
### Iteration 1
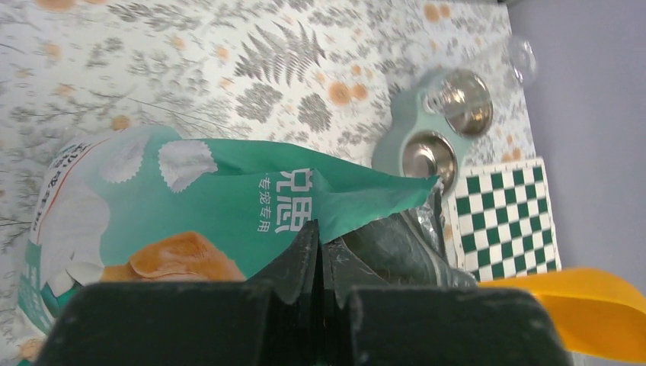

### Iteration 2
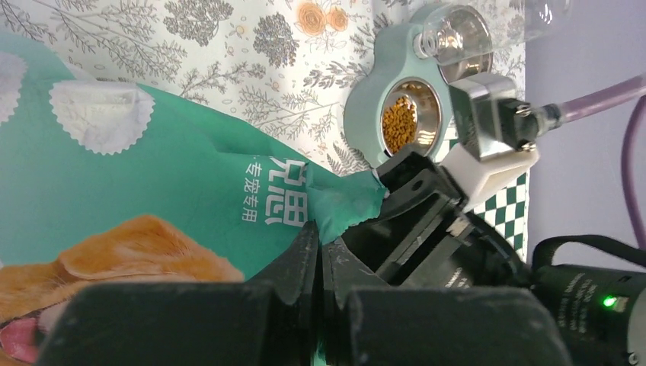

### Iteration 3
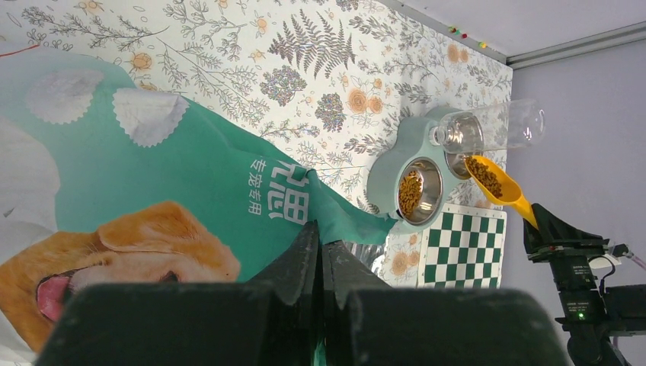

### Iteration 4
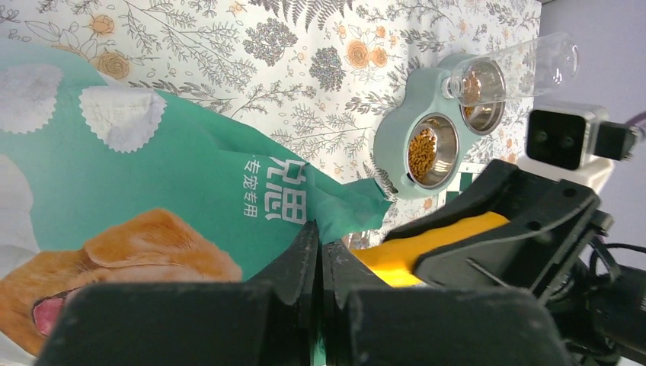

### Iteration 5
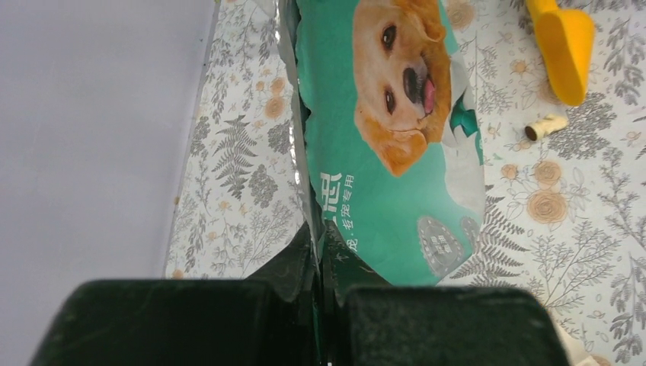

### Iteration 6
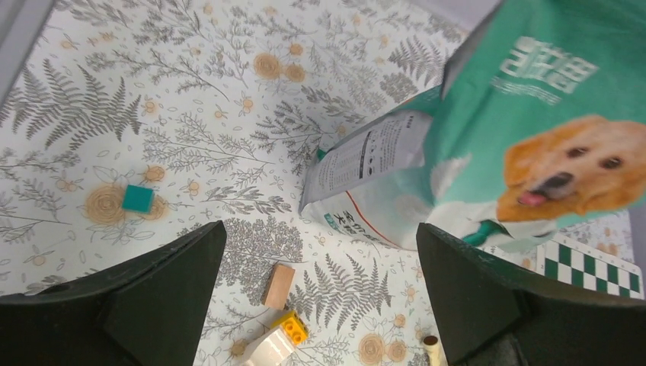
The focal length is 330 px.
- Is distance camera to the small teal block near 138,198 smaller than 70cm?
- yes
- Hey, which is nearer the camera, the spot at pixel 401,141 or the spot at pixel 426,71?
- the spot at pixel 401,141
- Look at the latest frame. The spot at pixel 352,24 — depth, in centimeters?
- about 53.3cm
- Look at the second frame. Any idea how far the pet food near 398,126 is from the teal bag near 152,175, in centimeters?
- about 38.1cm
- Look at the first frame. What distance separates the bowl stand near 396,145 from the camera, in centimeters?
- about 53.8cm
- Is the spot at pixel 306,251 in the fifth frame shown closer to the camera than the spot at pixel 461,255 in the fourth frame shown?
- yes
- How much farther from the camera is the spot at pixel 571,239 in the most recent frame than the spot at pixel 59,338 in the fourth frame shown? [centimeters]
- 61.0cm
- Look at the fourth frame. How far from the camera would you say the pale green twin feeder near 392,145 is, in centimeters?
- about 50.1cm
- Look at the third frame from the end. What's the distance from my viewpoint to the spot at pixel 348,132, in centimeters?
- about 49.6cm
